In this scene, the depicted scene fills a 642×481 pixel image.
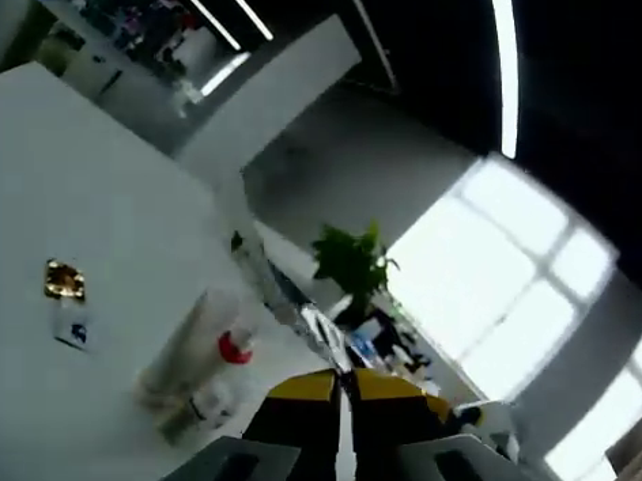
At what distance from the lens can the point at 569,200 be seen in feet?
5.942

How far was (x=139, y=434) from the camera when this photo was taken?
0.677 ft

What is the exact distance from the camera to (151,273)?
451mm

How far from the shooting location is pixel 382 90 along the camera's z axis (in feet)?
10.367

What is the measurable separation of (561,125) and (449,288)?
67.20 inches

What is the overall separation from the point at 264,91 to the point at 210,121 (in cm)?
58.7

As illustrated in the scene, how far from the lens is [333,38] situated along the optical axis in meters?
2.392

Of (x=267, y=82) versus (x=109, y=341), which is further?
(x=267, y=82)

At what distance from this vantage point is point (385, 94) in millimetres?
3126

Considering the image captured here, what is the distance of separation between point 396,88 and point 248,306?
10.263 ft

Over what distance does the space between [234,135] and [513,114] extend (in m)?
2.485

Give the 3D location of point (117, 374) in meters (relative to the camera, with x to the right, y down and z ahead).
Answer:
(-0.238, 0.152, 0.245)

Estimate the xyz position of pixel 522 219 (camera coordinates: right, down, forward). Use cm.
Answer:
(169.8, -18.8, 200.1)

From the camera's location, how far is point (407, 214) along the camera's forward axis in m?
2.516

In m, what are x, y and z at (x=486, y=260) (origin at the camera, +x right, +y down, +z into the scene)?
(1.333, 0.155, 2.060)

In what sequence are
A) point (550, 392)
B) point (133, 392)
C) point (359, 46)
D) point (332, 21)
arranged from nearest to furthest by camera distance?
point (133, 392)
point (550, 392)
point (332, 21)
point (359, 46)

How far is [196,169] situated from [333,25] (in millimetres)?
1998

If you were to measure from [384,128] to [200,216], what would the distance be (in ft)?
8.608

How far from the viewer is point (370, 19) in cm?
233.3

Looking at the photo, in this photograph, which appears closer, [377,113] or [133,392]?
[133,392]

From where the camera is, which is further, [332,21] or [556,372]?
[332,21]

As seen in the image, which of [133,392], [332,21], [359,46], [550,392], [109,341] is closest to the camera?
[133,392]

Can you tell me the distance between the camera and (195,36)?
12.268ft
